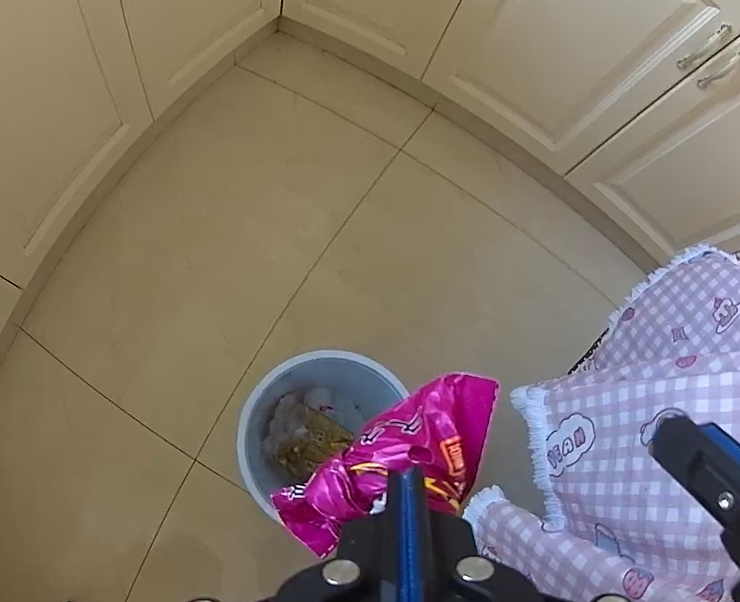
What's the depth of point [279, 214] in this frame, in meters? 0.886
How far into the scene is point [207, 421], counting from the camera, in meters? 0.749
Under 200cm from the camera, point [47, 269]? Yep.
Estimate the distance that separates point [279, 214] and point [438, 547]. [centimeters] 85.9
